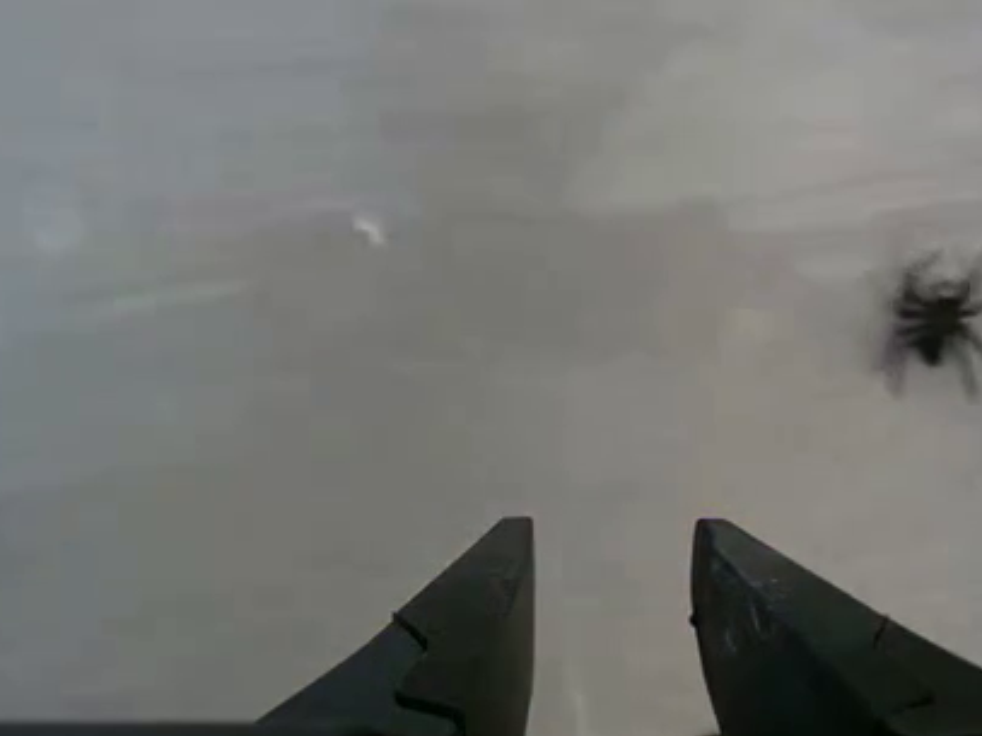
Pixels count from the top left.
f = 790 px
Q1. What lateral offset do the fingertips have to make up to be aligned with the black toy spider at x=934, y=305?
A1. right: 7.4 cm

Q2. To aim straight at the black toy spider at x=934, y=305, how far up or down in the gripper's own frame should the gripper travel?
A2. up: 2.1 cm

Q3. What's the remaining forward stroke to the black toy spider at x=934, y=305?
A3. 7.9 cm

